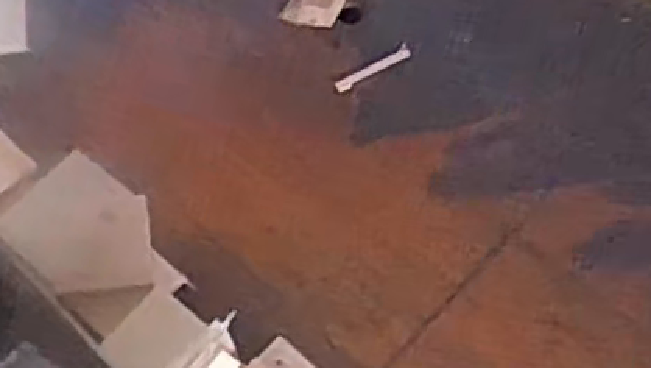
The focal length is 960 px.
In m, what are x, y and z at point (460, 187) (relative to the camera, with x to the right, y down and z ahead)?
(0.076, 0.002, 0.538)

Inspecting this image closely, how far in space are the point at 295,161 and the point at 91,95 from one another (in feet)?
0.448

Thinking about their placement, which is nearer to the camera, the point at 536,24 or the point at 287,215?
the point at 287,215

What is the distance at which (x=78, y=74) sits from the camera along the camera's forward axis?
59.4 cm

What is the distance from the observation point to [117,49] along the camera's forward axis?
60.5cm

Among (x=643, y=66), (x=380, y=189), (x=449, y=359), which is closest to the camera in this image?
(x=449, y=359)

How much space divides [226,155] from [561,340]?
0.693ft

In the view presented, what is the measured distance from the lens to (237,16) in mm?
616

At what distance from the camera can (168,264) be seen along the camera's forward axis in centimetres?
50.9

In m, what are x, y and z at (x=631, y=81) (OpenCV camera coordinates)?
(0.187, -0.062, 0.586)

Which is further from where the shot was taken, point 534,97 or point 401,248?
point 534,97

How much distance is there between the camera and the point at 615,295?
1.676 ft

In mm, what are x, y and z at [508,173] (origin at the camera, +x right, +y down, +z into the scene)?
(104, -6, 545)

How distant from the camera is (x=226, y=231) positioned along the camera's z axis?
0.525 meters

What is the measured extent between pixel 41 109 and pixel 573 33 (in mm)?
333

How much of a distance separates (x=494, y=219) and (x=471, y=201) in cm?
1.6

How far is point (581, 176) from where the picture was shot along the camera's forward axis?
54.5 cm

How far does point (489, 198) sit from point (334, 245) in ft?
0.303

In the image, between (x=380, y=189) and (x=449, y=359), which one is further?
(x=380, y=189)

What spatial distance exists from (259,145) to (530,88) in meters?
0.167

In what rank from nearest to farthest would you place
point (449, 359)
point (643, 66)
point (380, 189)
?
point (449, 359)
point (380, 189)
point (643, 66)

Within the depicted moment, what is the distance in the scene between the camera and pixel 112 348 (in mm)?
485

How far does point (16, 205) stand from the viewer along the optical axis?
519 millimetres
